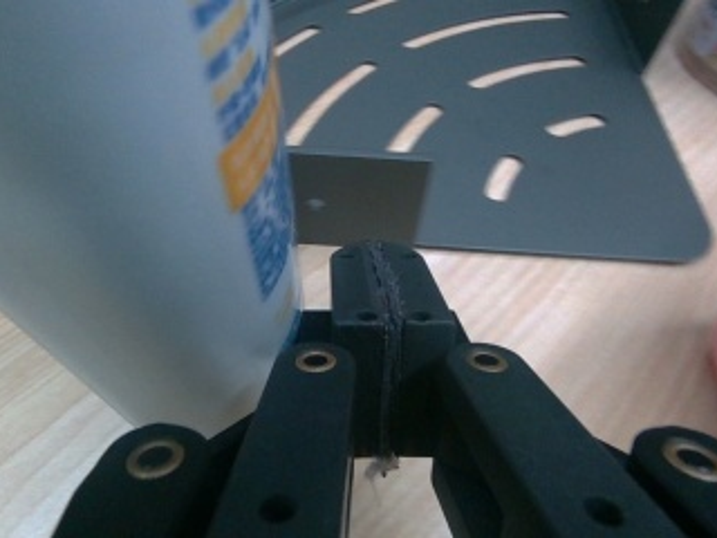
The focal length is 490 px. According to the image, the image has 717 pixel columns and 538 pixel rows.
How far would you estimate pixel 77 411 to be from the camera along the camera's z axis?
12.8cm

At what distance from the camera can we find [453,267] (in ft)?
0.528

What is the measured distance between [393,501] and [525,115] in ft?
0.519

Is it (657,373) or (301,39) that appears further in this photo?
(301,39)

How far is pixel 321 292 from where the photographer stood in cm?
15.2

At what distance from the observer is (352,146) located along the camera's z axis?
0.628ft

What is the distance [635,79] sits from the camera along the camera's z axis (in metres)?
0.218

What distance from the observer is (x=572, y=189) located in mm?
180

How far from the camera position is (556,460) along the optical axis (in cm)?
5.5

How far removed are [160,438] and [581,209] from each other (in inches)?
6.30

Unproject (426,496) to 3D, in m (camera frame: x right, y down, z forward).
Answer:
(0.017, 0.056, 0.120)

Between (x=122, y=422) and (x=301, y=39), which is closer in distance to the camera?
(x=122, y=422)

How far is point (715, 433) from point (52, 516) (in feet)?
0.561

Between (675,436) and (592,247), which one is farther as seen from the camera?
(592,247)

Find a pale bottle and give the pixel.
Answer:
(77, 169)

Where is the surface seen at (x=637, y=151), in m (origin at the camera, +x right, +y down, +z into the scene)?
(0.107, -0.045, 0.193)

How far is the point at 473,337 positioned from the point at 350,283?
69mm

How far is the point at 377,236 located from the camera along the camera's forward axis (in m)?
0.159
